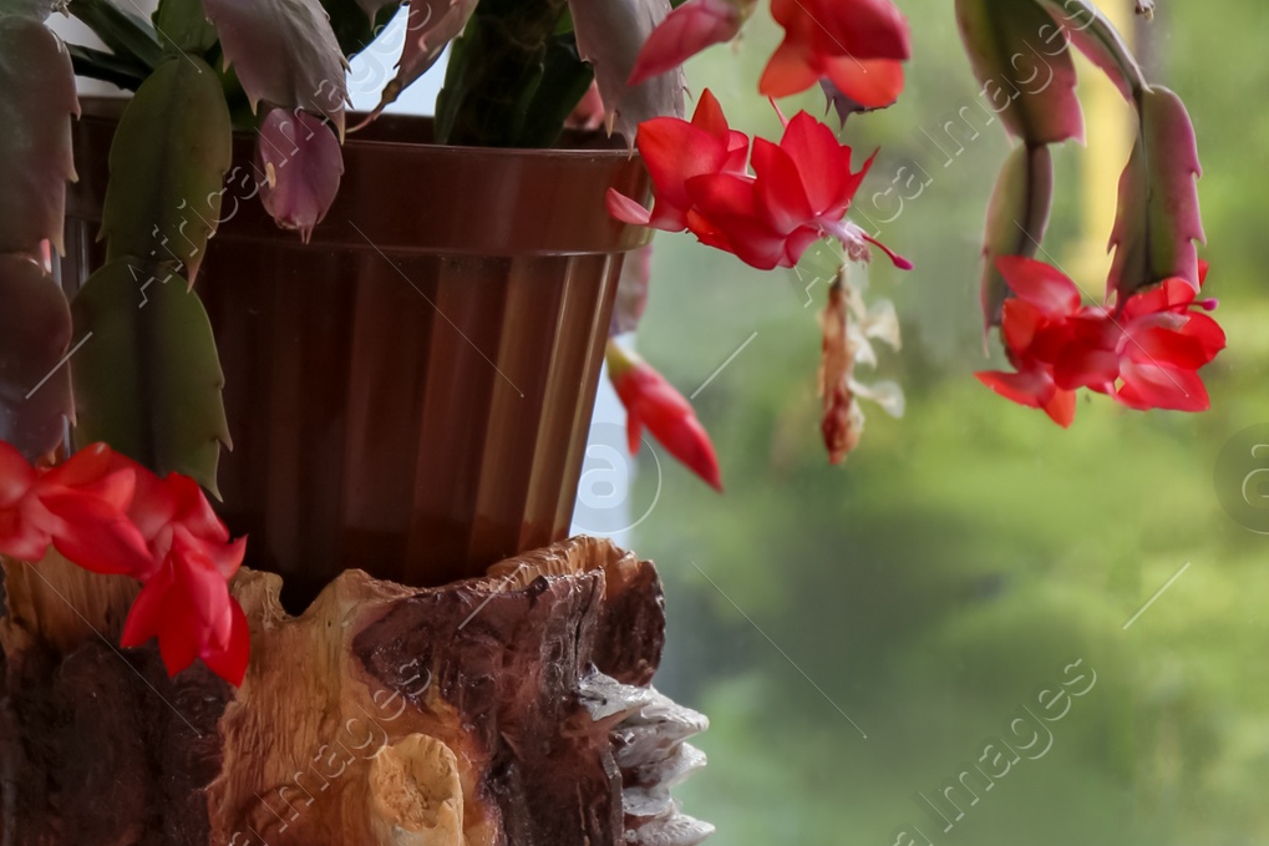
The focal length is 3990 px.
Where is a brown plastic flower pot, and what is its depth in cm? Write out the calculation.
Pixel: (406, 353)
Edge pixels: (252, 557), (556, 150)
Size in the image = sqrt((556 - 252)**2 + (557 - 150)**2) = 508 px
True size ~ 10.3 cm
Distance from the camera = focal length * true size / size in the image = 3990 * 10.3 / 508 = 80.9 cm
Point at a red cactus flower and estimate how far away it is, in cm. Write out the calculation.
Pixel: (750, 188)
Edge pixels: (643, 162), (905, 261)
Size in the image = sqrt((905 - 643)**2 + (261 - 162)**2) = 280 px
True size ~ 5.2 cm
Distance from the camera = focal length * true size / size in the image = 3990 * 5.2 / 280 = 74.1 cm
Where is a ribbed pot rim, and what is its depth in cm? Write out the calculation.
Pixel: (442, 198)
Edge pixels: (84, 180), (651, 233)
Size in the image = sqrt((651 - 84)**2 + (233 - 180)**2) = 569 px
True size ~ 11.3 cm
Distance from the camera = focal length * true size / size in the image = 3990 * 11.3 / 569 = 79.2 cm
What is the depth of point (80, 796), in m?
0.805
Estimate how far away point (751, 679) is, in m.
1.035
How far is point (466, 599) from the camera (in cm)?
79.9
